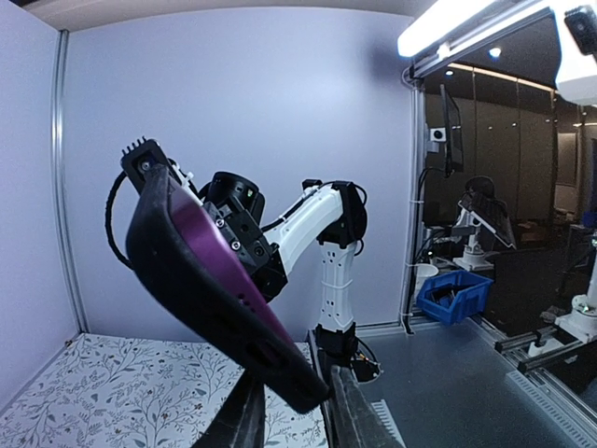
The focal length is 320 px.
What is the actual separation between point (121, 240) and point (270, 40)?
685 mm

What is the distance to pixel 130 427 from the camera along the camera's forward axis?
477 millimetres

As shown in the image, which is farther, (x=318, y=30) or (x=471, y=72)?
(x=471, y=72)

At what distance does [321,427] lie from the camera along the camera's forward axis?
51.9cm

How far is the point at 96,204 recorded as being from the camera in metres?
0.791

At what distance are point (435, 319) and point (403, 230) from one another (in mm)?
326

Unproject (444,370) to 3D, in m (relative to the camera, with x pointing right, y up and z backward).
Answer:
(0.367, -0.370, -0.665)

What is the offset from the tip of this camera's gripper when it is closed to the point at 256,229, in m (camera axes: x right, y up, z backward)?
(-0.034, 0.044, -0.180)

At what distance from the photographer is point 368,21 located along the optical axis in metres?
0.752

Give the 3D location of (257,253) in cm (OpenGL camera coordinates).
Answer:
(-3.2, -2.9, -27.1)

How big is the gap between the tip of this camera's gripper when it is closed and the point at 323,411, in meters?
0.582

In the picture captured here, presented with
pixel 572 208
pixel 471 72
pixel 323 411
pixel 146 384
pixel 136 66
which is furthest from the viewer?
pixel 572 208

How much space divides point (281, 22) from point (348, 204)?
1.839 feet

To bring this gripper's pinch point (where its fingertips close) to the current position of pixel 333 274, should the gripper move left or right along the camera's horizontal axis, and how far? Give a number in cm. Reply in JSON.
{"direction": "right", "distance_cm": 7.2}

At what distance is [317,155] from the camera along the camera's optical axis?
0.811m

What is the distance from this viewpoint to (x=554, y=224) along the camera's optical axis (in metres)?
3.706

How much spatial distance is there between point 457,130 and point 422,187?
18.8 centimetres

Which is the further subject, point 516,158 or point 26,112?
point 516,158

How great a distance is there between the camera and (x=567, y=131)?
136.89 inches

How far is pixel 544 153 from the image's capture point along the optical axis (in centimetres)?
352.7

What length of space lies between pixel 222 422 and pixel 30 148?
3.039 feet

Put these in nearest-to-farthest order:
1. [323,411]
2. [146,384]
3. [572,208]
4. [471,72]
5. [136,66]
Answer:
[323,411]
[146,384]
[136,66]
[471,72]
[572,208]

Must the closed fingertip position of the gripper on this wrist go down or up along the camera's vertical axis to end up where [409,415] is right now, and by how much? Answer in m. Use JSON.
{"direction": "down", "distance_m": 0.342}

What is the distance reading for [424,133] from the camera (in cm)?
79.7

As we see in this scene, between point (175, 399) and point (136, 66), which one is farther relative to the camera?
point (136, 66)

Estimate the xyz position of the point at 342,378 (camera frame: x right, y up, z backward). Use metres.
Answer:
(0.014, -0.045, -0.083)

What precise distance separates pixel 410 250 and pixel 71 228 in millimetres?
1006
